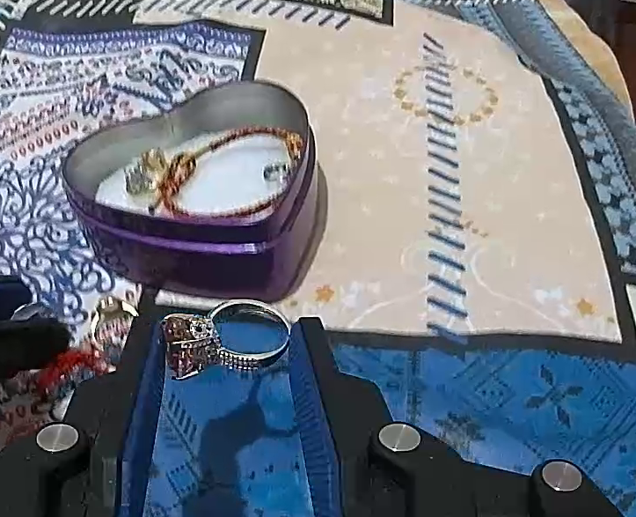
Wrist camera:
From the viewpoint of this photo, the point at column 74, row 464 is 7.2cm away.
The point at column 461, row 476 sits 7.6cm from the camera.
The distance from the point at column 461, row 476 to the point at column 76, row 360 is 14.2cm.
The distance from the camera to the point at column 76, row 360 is 17.2cm.
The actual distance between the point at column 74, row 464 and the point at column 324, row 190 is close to 16.3cm.
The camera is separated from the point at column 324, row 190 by 22.0cm.
